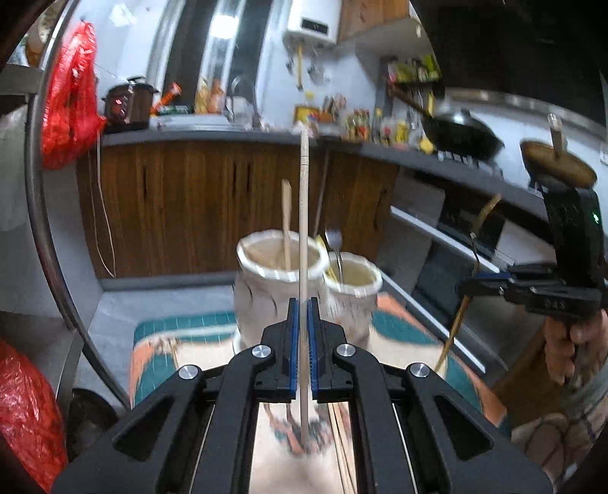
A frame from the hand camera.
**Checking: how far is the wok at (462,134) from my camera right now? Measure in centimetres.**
I'd estimate 59.1 centimetres.

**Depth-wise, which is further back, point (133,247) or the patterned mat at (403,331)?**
Looks like point (133,247).

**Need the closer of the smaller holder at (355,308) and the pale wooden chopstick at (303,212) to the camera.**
The closer one is the pale wooden chopstick.

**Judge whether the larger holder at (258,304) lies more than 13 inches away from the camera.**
no

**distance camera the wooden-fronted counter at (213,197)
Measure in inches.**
That's 38.7 inches.

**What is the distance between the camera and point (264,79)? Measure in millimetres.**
Point (264,79) sits about 1327 millimetres away.

